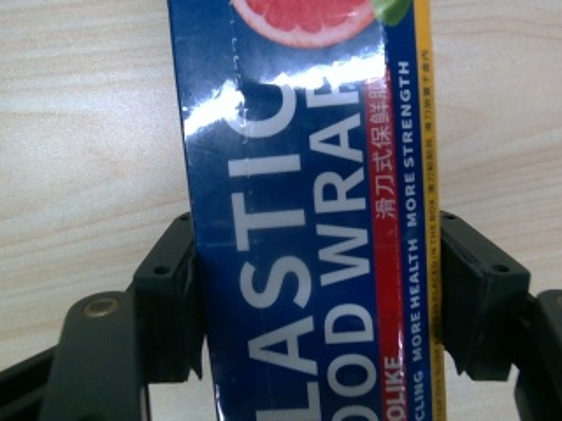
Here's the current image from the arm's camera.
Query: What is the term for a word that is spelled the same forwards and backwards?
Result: A word that is spelled the same forwards and backwards is called a palindrome.
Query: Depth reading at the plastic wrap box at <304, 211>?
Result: 76 mm
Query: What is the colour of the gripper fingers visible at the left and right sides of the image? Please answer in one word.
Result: Black
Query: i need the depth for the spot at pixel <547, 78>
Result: 131 mm
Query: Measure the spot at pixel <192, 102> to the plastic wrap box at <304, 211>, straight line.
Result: 31 mm
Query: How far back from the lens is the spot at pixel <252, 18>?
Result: 72 mm
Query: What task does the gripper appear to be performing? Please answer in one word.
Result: Grasping
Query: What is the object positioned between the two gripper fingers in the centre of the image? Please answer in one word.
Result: Box
